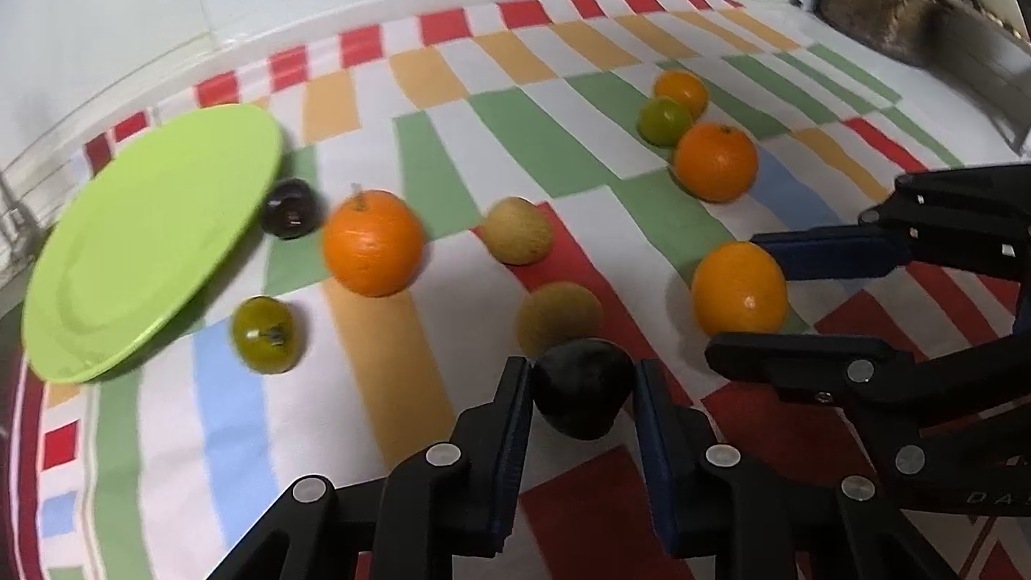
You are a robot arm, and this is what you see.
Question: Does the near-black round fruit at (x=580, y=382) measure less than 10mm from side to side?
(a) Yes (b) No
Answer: (b)

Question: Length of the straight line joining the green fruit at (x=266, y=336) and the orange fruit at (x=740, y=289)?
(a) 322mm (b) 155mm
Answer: (b)

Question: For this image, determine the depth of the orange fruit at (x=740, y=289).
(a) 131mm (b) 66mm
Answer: (a)

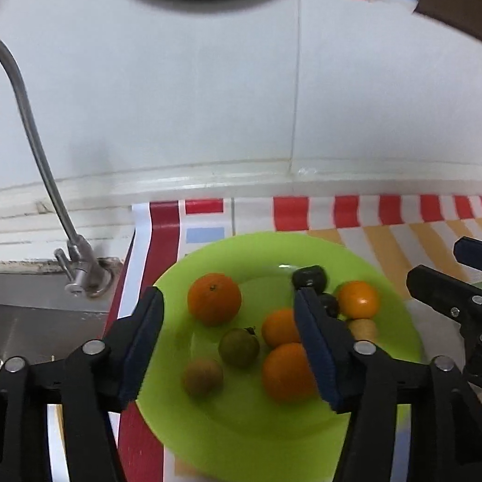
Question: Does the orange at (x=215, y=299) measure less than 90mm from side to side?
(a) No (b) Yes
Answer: (b)

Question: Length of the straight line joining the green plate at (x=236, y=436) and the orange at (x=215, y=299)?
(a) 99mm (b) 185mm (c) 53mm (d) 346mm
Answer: (a)

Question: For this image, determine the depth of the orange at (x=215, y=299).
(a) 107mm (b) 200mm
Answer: (b)

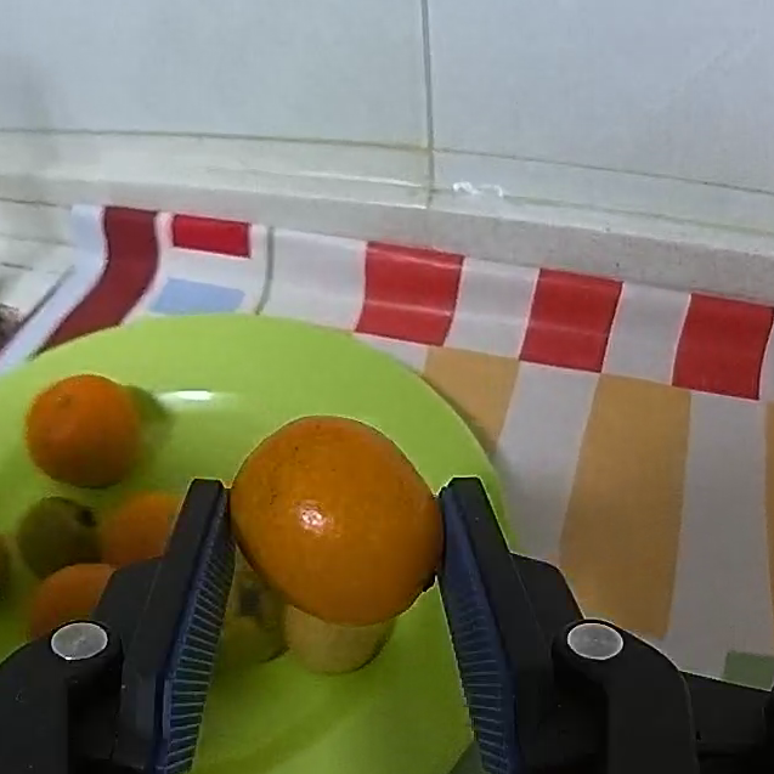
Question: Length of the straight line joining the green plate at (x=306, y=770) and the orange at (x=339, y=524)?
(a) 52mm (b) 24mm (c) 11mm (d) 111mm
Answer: (d)

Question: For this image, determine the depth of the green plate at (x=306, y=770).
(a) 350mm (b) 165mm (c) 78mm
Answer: (b)

